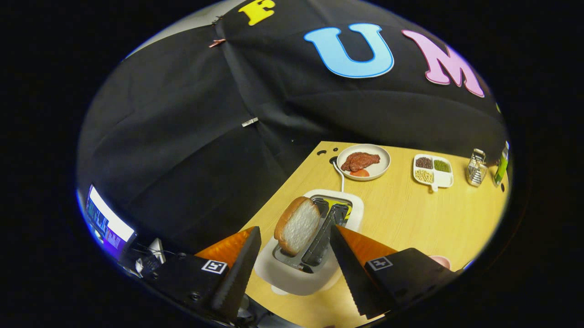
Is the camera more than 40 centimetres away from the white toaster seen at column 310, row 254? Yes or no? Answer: no
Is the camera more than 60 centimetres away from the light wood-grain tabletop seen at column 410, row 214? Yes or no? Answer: no
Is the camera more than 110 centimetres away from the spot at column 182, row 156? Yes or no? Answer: no
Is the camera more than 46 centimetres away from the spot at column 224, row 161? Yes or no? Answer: yes
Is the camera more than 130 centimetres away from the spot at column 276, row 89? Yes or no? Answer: no
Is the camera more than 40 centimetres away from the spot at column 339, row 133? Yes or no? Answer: yes
